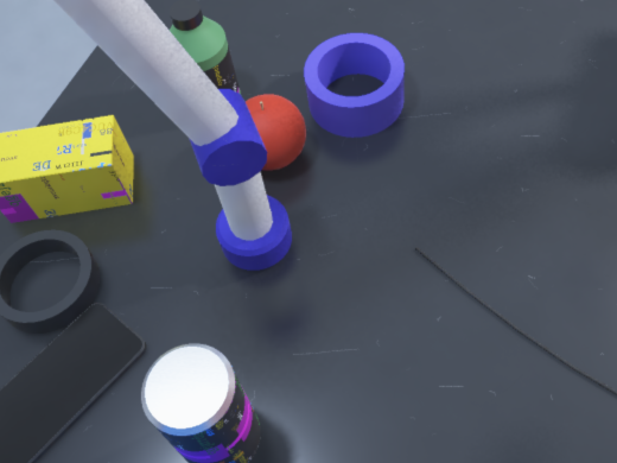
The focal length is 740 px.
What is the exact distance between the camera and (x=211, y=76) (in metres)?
0.746

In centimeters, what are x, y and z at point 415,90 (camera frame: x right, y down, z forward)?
(11.6, -15.2, 79.8)

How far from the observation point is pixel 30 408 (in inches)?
25.49

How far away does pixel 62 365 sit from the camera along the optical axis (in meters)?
0.666

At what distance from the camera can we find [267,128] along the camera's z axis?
2.320 feet

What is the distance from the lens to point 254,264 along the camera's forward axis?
0.689m

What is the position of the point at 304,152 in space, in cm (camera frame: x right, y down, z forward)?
(-0.4, -8.2, 77.0)

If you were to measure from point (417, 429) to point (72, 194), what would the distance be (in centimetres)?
39.3

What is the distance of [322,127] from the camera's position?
78.5 cm

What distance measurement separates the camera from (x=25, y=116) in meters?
1.826

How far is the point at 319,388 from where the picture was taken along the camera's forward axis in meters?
0.638

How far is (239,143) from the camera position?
21.71 inches

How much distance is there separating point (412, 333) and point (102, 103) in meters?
0.434

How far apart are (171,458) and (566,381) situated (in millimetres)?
333

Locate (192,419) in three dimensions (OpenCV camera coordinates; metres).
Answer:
(-0.078, 0.126, 0.509)
